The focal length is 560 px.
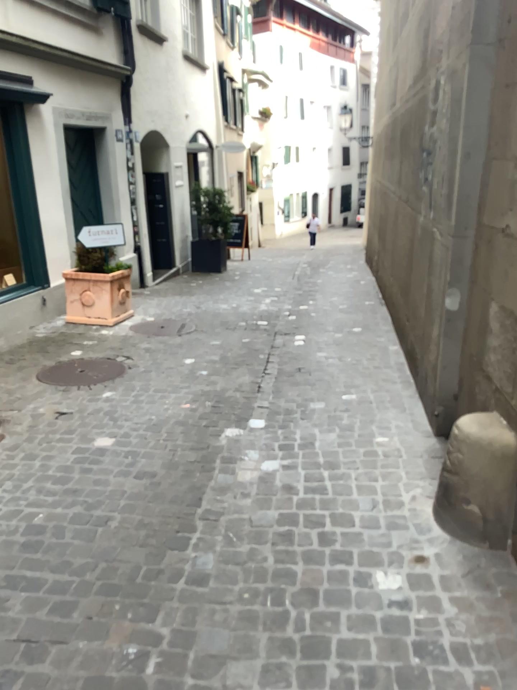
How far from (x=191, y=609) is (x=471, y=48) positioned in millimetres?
2892

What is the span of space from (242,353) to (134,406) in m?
1.37

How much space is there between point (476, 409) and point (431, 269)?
1040mm

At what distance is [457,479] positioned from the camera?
92.4 inches

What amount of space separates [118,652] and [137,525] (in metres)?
0.69

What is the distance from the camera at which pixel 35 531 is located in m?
2.43

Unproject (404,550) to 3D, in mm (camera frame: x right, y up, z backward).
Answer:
(592, -857, -2275)

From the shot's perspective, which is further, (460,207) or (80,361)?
(80,361)

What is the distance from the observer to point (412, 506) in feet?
8.38

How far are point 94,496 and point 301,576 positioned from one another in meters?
1.11

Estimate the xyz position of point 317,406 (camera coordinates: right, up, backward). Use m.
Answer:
(0.40, -0.46, -3.74)

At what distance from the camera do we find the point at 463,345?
3.00 metres

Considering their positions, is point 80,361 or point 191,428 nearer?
point 191,428

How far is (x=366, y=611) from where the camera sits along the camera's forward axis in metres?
1.95

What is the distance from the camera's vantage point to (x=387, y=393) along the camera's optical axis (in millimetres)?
3902

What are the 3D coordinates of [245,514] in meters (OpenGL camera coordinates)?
(-0.06, -0.80, -2.56)

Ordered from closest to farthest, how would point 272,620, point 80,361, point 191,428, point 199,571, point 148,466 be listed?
point 272,620 → point 199,571 → point 148,466 → point 191,428 → point 80,361

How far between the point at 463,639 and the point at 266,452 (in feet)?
4.91

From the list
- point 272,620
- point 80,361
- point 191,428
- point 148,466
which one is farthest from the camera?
point 80,361

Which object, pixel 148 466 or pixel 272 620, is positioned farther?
pixel 148 466

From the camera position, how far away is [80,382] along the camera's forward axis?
13.9 feet

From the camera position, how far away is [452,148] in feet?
10.4

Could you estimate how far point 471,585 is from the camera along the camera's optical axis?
6.80 feet
